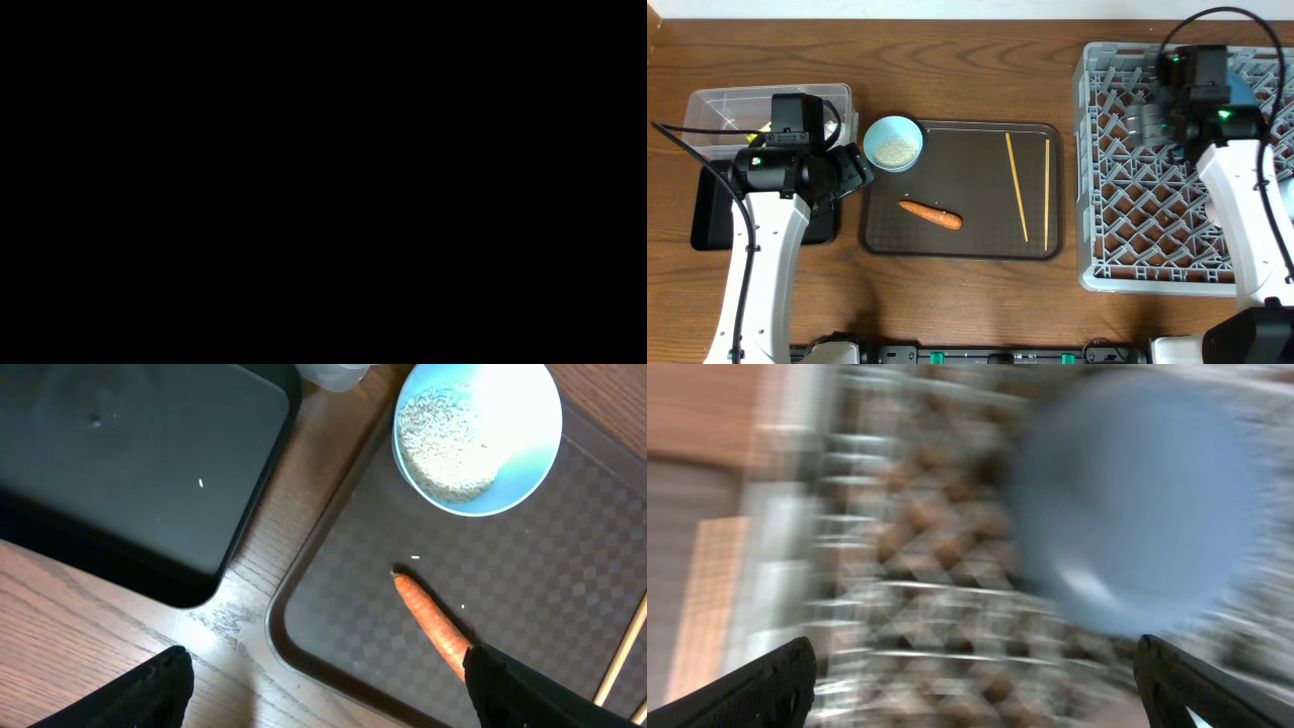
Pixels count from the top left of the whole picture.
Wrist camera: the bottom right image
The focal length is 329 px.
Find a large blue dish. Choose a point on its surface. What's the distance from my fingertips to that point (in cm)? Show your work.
Where the fingertips would meet: pixel (966, 665), depth ≈ 9.5 cm
Large blue dish: pixel (1143, 495), depth ≈ 20.6 cm
Ahead = object depth - fingertip depth = 20.6 - 9.5 = 11.1 cm
Right of the fingertips ≈ 11.2 cm
Down from the fingertips ≈ -6.5 cm
Straight-line distance = sqrt(ahead^2 + right^2 + down^2) = sqrt(11.1^2 + 11.2^2 + (-6.5)^2) = 17.1 cm
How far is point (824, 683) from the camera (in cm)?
25.5
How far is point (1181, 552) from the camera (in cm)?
21.2
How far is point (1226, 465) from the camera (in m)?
0.212
